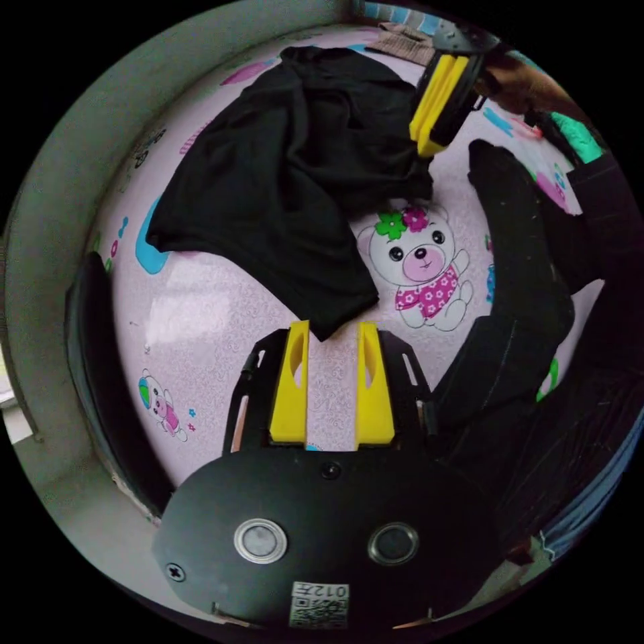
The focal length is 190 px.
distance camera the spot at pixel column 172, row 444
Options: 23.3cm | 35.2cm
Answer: 23.3cm
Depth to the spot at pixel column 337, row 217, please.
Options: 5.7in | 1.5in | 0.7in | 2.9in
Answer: 5.7in
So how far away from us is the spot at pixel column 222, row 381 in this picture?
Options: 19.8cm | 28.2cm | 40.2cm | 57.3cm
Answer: 19.8cm
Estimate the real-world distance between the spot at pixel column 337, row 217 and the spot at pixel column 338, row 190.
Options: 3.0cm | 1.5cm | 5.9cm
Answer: 3.0cm
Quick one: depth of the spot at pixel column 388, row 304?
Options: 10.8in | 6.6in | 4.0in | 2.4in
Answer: 6.6in
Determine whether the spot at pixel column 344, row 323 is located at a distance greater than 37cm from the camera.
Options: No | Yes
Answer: No
